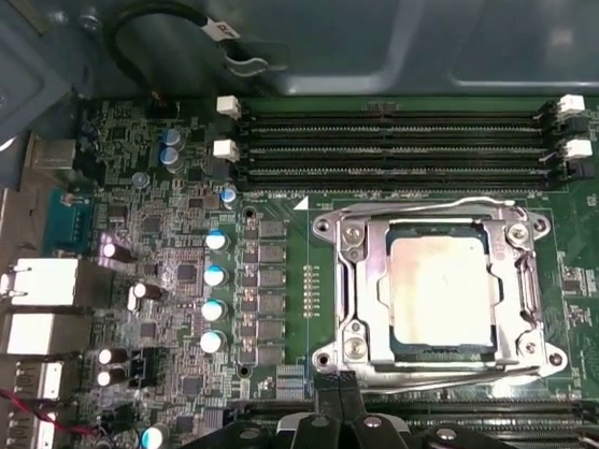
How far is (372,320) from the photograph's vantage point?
169 mm

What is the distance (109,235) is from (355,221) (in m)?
0.107

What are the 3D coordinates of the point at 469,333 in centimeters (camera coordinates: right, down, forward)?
(6.7, 4.3, 16.5)

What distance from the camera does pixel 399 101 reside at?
0.197 m

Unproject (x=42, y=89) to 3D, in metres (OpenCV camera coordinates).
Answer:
(-0.085, -0.045, 0.143)

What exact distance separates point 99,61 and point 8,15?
49 millimetres

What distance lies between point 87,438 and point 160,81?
15.0 centimetres

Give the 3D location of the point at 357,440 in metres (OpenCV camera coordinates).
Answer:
(0.014, 0.053, 0.104)

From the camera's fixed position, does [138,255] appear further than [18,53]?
Yes

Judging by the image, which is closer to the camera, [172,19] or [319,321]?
[172,19]

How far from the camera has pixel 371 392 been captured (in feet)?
0.546

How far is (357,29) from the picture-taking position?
0.162 metres

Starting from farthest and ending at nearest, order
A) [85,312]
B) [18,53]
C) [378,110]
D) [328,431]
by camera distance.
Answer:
[378,110], [85,312], [18,53], [328,431]

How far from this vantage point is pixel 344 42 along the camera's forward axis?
0.556 ft

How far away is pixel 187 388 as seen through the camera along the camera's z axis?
0.563 ft

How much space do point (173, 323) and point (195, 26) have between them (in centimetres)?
11.7

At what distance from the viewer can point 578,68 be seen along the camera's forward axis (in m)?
0.179

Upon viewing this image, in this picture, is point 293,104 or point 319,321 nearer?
point 319,321

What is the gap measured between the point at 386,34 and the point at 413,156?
52 millimetres

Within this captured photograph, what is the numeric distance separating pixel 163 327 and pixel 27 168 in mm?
82

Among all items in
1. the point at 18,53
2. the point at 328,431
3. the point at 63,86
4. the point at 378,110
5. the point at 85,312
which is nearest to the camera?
the point at 328,431

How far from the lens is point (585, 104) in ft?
0.640

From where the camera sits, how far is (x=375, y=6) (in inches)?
5.89
